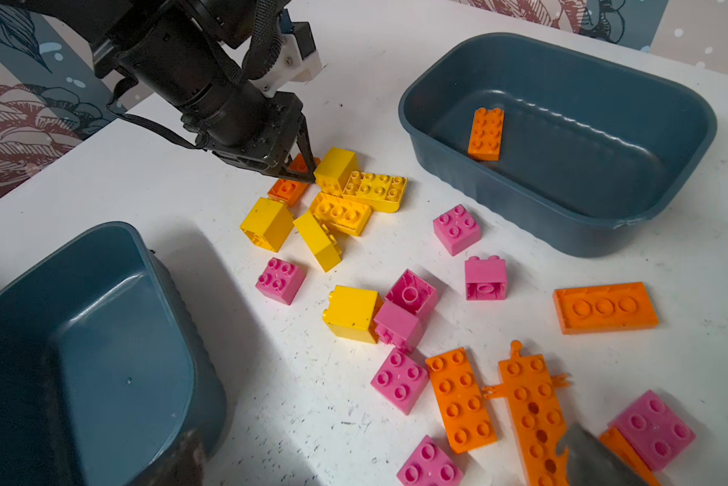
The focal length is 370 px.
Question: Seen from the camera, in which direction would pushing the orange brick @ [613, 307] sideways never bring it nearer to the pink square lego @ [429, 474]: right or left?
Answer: right

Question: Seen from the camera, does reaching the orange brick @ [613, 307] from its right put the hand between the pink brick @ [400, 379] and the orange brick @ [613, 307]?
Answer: no

